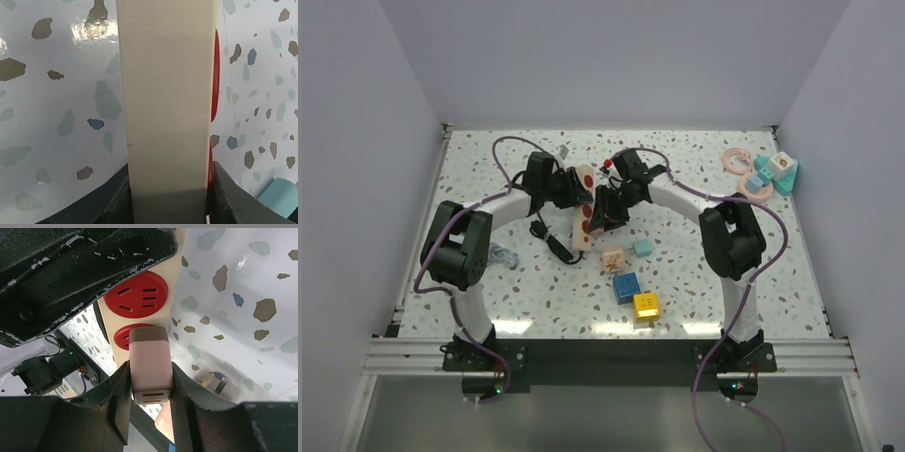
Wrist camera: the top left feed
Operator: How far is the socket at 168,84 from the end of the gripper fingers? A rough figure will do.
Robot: 7 centimeters
